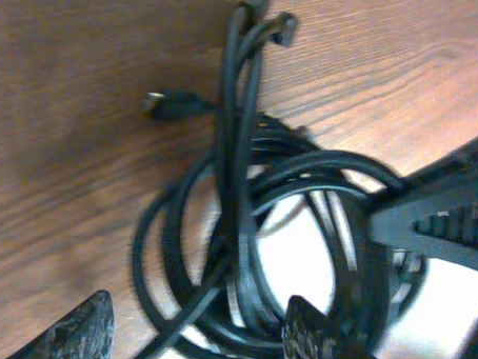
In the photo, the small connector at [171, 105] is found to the left of the gripper.
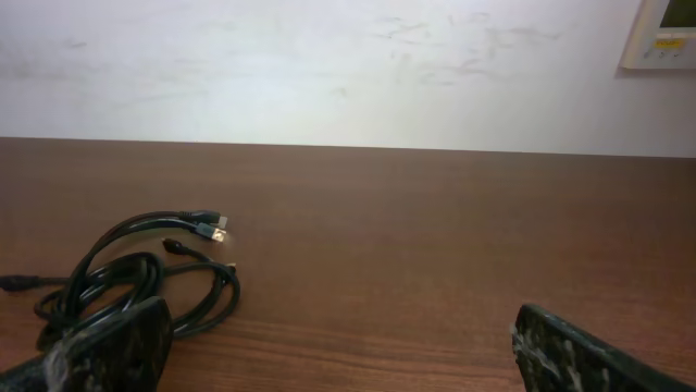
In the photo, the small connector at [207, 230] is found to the left of the gripper.
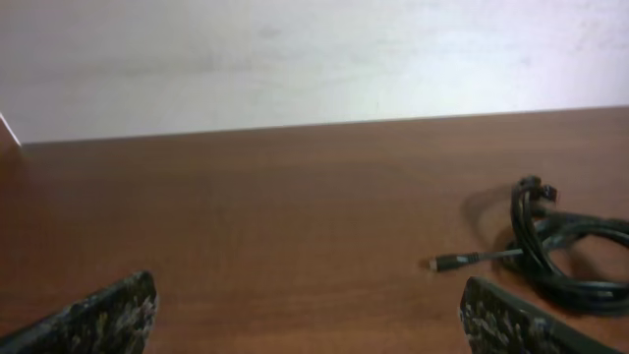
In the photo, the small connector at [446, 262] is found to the right of the gripper.
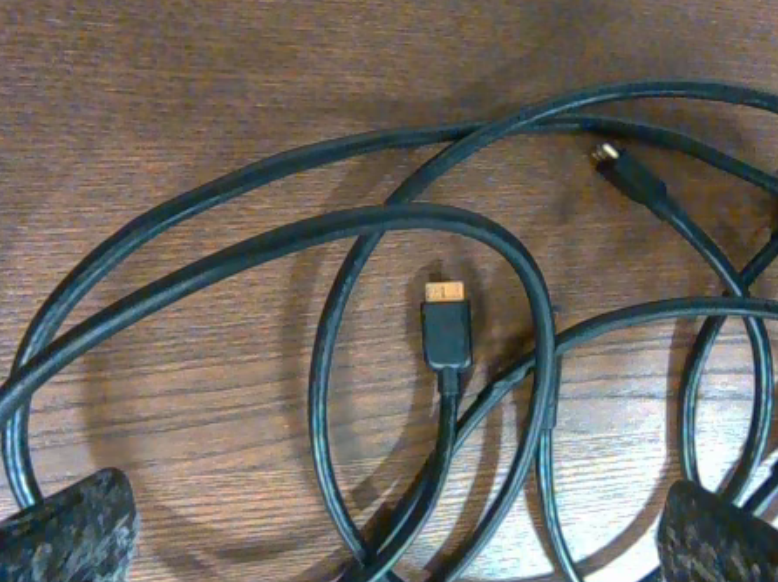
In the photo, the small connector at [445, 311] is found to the right of the gripper.
